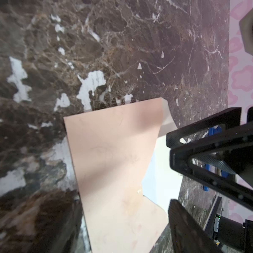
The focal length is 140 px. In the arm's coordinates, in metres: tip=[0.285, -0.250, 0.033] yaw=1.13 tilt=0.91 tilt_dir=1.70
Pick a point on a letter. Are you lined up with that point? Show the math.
Letter: pixel (165, 174)
Going straight down, the gripper lands at: (99, 195)
Gap right in the picture ≈ 0.103 m
Gap up in the picture ≈ -0.011 m (measured parallel to the ground, though from here the point appears above the landing spot)
Picture right, in the arm's axes = (cos(yaw), sin(yaw)) = (cos(1.13), sin(1.13)) = (0.427, 0.904)
Picture up, in the arm's axes = (-sin(yaw), cos(yaw)) = (-0.904, 0.427)
Move = gap right * picture right + gap up * picture up = 0.103 * (0.427, 0.904) + (-0.011) * (-0.904, 0.427) = (0.054, 0.088) m
Target = tip + move = (0.285, -0.250) + (0.054, 0.088) = (0.339, -0.162) m
Distance to move = sqrt(0.054^2 + 0.088^2) = 0.103 m
Lined up (within 0.02 m)? 0.103 >= 0.02, so no
